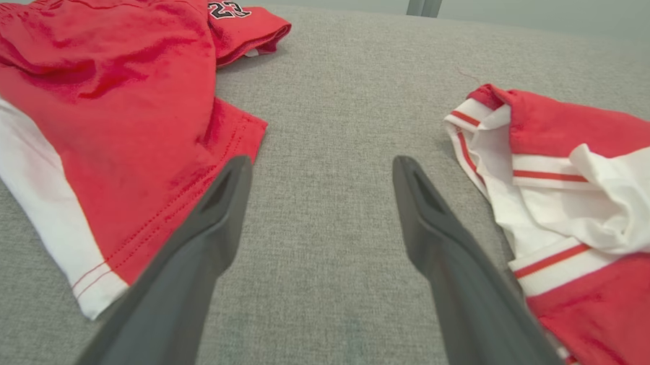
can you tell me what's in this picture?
a gripper's two dark fingers are over a grey fabric-like surface, with red and white clothing lying on the left and right.
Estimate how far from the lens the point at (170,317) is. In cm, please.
6.6 cm
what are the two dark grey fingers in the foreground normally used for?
they're used for gripping and picking things up.
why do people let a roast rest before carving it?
resting helps the meat hold on to its juices so it stays moist when you cut it.
